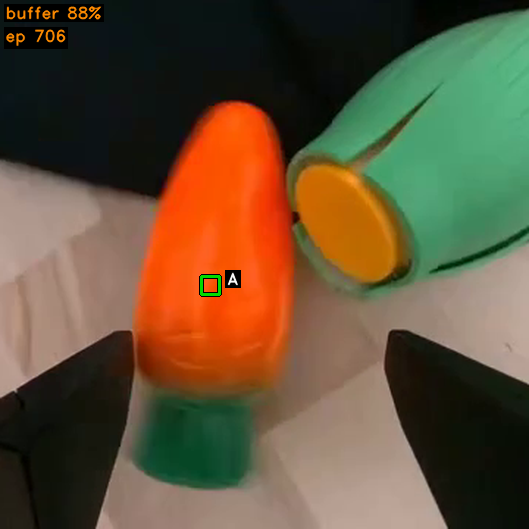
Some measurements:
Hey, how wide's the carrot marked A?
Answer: 3.5 centimetres
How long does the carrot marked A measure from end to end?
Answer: 9.2 centimetres
